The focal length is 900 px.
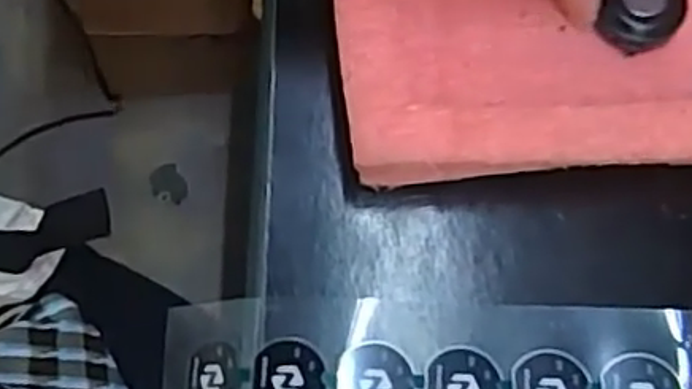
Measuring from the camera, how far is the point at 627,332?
29.0 centimetres

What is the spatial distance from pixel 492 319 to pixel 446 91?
74 mm

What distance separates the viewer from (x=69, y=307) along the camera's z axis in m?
0.386

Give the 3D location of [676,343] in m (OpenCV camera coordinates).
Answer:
(0.103, 0.046, 0.287)

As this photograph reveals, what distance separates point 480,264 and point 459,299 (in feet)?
0.046

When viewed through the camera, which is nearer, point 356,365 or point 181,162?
point 356,365

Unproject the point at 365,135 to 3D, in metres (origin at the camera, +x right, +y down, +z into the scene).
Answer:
(0.006, -0.018, 0.279)

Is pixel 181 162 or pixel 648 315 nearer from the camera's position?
pixel 648 315

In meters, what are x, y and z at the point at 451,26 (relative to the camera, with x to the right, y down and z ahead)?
(0.035, -0.056, 0.300)

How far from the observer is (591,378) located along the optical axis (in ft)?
0.942

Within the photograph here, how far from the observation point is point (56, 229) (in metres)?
0.417

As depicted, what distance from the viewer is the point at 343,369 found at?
0.930 ft

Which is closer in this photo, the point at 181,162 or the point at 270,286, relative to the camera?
the point at 270,286

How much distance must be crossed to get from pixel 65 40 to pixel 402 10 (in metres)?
0.852

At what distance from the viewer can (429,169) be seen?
287 millimetres

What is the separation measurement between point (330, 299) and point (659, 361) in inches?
4.09

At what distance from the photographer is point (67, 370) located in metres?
0.374

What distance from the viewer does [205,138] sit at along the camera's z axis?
108.8cm

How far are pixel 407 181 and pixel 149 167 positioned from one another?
2.682 feet

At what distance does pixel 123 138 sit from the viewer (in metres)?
1.073
